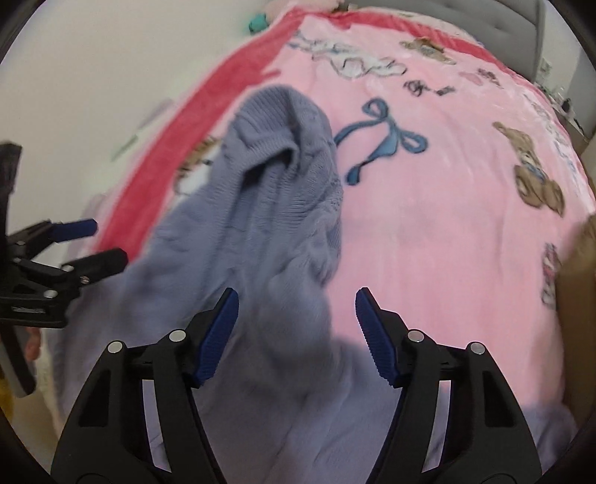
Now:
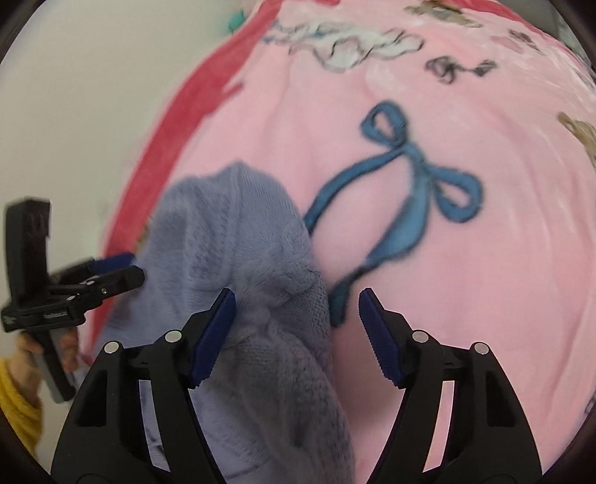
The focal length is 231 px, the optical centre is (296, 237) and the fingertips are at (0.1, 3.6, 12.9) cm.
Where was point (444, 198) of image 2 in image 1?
[405, 142]
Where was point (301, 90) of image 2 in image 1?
[325, 83]
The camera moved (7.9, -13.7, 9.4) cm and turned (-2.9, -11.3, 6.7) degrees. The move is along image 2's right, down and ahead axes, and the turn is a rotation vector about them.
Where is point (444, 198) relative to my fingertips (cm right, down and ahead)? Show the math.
Same point in image 1: (405, 142)
Lens distortion: too large to triangulate
Depth ≈ 13.7 cm
Right of the camera ≈ 10.4 cm
Down from the camera ≈ -2.8 cm
Offset = (right, down, depth) − fingertips = (10.4, -2.8, 13.7) − (0.1, 3.6, 12.9) = (10.3, -6.4, 0.8) cm
If I closed now, would that point be between the fingertips? no
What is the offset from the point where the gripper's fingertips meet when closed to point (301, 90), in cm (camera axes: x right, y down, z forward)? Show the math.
Same point in image 1: (325, 83)
Lens distortion: significant, but it mostly cancels in the depth
Without the rotation = (325, 83) rotated by (2.9, 11.3, -6.7) degrees = (354, 54)
Shift in x = 354 − 301 = 53 px
Pixels from centre = 354 − 296 = 58 px
Depth = (focal length × move right − pixels from centre × move ahead) ÷ shift = (231 × 7.9 − 58 × 9.4) ÷ 53 = (1824.9 − 545.2) ÷ 53 = 1279.7 ÷ 53 = 24.1 cm
Right of the camera ≈ 0.6 cm
Down from the camera ≈ -18.0 cm
Offset = (right, down, depth) − fingertips = (0.6, -18.0, 24.1) − (0.1, 3.6, 12.9) = (0.5, -21.6, 11.2) cm
If I closed now, would that point be between the fingertips? no
